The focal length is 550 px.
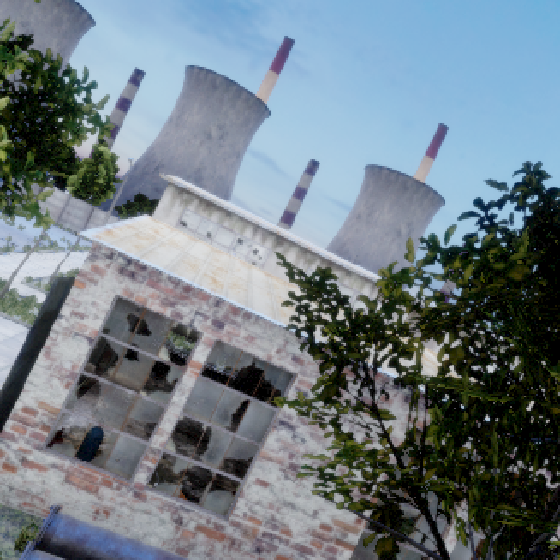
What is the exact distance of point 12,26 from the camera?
6.98 m

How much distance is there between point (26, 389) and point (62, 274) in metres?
23.0

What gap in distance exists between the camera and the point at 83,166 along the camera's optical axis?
65.2m

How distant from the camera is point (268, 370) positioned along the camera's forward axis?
22879 millimetres

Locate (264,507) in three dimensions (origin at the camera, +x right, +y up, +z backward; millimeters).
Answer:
(-273, -4433, -10687)

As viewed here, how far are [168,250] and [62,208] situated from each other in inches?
2206

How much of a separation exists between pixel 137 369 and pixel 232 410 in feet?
13.0

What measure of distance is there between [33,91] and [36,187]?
60315 millimetres

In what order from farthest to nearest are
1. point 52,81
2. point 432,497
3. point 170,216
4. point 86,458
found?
point 170,216 → point 432,497 → point 86,458 → point 52,81

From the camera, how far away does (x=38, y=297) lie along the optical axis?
26643 mm

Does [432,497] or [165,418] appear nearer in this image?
[165,418]

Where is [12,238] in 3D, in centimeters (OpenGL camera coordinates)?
(-1877, 289, -4006)

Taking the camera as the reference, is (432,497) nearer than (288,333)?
No

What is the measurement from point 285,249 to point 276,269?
1332 millimetres

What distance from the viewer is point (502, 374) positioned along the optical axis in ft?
17.6

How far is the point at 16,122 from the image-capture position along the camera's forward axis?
23.5ft

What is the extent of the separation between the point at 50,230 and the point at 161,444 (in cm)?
5062

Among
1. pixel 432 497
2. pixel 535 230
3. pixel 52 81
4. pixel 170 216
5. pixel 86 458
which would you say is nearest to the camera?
pixel 535 230

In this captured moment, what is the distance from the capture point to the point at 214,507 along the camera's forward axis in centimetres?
1339

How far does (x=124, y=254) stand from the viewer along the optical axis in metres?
9.87

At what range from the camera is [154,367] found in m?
22.5

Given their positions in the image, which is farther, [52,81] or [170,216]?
[170,216]

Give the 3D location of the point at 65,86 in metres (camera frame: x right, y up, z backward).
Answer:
(-2.73, 2.48, -7.23)
